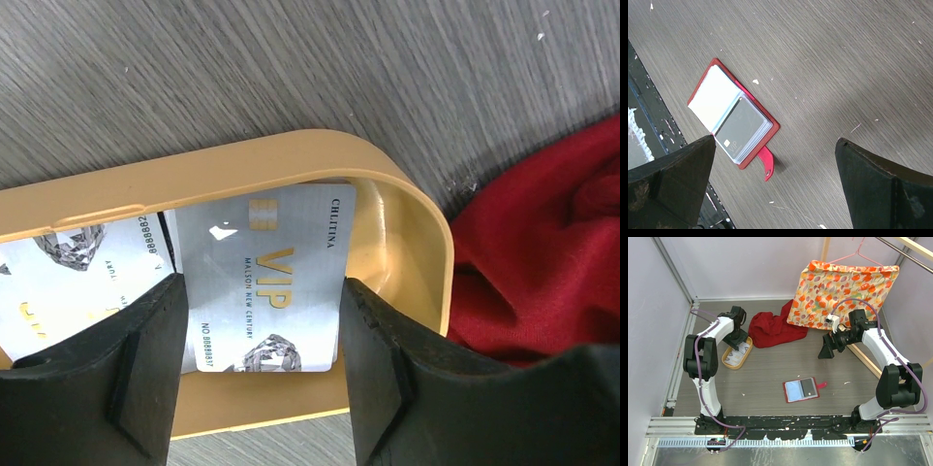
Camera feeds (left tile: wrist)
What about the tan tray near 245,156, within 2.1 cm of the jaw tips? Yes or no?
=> no
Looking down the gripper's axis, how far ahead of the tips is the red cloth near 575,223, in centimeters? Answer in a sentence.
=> Along where the gripper points, the separation between its tips and the red cloth near 575,223 is 0.9 cm.
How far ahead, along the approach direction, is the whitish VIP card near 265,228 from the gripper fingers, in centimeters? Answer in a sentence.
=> The fingertips would draw level with the whitish VIP card near 265,228 after a forward move of 0.8 cm.
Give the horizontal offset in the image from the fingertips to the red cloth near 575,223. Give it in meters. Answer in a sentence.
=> The sideways correction needed to align the end effector with the red cloth near 575,223 is 0.104 m right.
